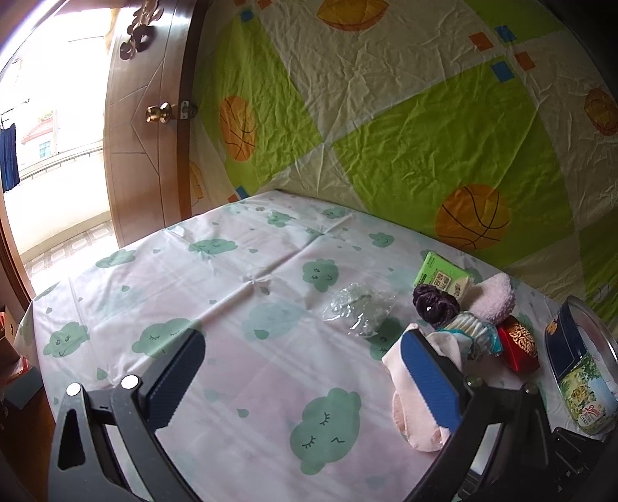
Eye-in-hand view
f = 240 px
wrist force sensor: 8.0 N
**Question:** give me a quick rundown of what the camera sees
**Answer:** A gripper is reaching over a surface covered with a pale cloud-print cloth, with a small pile of mixed items on the right, including a crumpled clear plastic piece and a pink cloth. A green and white sheet with basketballs hangs behind it. On the left, an open door leads to a bright outdoor area.

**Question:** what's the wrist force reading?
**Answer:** The wrist force sensor reads 8.0 N.

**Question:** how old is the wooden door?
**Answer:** Can't tell the door's age from a photo.

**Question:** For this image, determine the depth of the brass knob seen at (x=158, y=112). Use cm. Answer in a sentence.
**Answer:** That's 47.1 cm.

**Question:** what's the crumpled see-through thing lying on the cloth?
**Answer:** A piece of clear plastic

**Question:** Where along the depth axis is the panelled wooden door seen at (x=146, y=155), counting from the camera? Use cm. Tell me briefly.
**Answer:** Estimated at 61.4 cm.

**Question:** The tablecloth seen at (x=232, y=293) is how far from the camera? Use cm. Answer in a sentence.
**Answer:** The depth is 23.9 cm.

